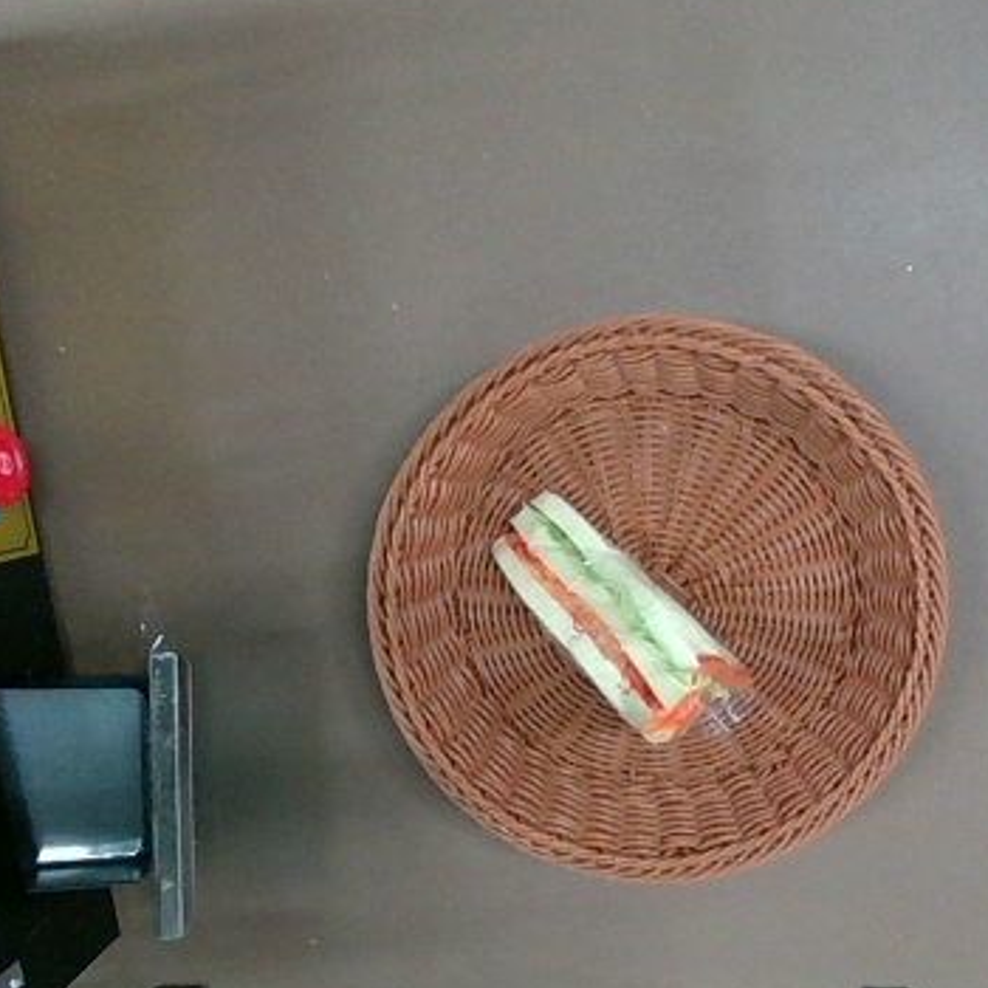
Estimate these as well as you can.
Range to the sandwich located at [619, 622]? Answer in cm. 51.3 centimetres
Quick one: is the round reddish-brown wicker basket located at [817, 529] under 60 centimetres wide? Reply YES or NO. YES
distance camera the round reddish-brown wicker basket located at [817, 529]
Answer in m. 0.581 metres
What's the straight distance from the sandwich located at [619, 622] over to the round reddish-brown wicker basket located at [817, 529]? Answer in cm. 13.5 centimetres
